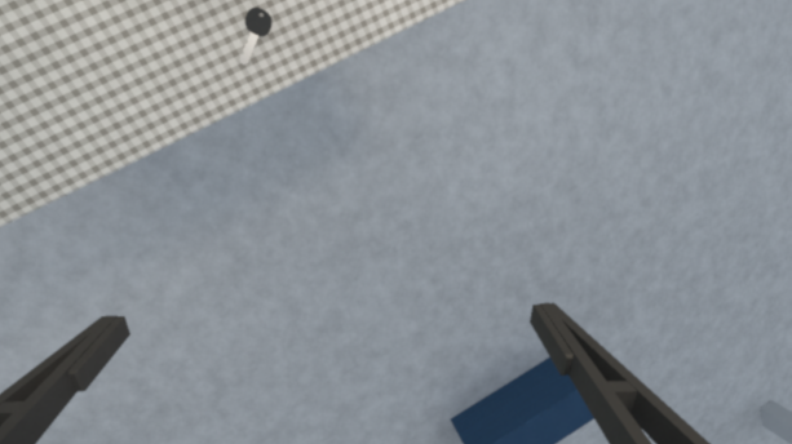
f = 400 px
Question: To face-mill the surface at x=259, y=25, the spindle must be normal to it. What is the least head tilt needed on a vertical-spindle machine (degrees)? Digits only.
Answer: 0

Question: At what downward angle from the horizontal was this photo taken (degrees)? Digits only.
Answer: 66

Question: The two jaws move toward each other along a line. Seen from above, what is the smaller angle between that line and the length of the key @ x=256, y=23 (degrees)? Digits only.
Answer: 64

